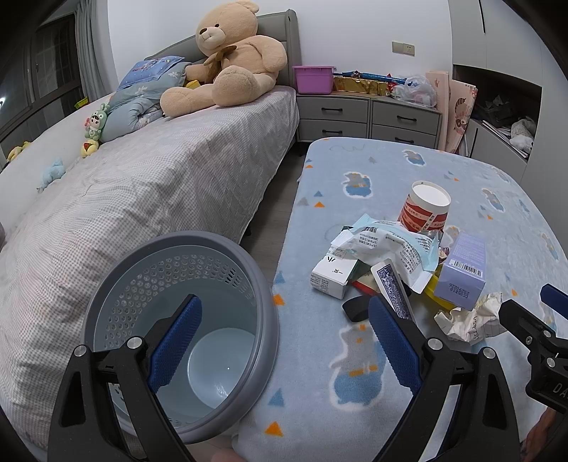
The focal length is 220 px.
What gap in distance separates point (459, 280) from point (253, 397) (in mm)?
193

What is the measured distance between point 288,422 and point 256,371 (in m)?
0.057

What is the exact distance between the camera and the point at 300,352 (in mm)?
186

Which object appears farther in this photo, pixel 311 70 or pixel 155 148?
pixel 311 70

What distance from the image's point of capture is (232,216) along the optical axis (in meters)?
0.681

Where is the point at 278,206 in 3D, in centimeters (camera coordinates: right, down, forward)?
(-3.1, -17.7, 105.2)

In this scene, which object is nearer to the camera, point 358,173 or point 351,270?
point 351,270

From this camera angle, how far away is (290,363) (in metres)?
0.179

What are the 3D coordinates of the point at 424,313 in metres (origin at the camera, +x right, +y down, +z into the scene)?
(0.151, 0.076, 0.193)

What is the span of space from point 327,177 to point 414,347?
1.196 feet

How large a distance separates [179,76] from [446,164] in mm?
1514

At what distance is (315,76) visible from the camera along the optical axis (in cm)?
100.2

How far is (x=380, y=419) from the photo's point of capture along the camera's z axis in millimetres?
129

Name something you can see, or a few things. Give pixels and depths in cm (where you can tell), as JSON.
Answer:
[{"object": "grey perforated bin", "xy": [222, 308]}, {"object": "crinkled wrapper", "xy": [387, 245], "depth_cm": 19.3}, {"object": "bed", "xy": [142, 185], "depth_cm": 36.1}, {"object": "big teddy bear", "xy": [227, 53]}, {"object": "lilac carton", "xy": [464, 270], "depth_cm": 13.4}, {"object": "pink tub", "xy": [313, 78], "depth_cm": 101.1}]

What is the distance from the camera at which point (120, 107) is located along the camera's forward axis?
899 millimetres

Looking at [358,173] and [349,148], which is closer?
[358,173]

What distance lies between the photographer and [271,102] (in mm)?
870

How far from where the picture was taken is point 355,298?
7.83 inches
